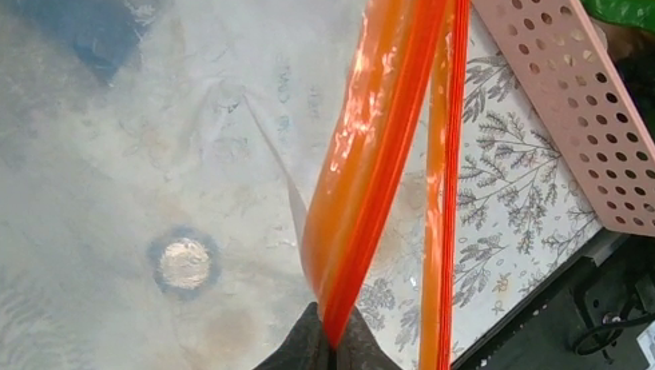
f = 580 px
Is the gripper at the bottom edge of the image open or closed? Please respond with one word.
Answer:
Closed
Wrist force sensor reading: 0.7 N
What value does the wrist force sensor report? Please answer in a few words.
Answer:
0.7 N
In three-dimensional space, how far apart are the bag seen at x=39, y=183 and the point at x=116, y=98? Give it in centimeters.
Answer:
~5.8 cm
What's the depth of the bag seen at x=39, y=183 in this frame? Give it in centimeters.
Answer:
28.9 cm.
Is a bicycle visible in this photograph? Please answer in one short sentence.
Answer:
No, a bicycle is not visible in this photograph.
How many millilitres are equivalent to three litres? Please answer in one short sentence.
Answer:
Three litres are equivalent to 3,000 millilitres.
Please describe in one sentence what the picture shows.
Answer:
The picture shows dark gripper fingers beside glossy orange strips along clear plastic, with a pink perforated container and a surface printed with grey plant designs nearby.
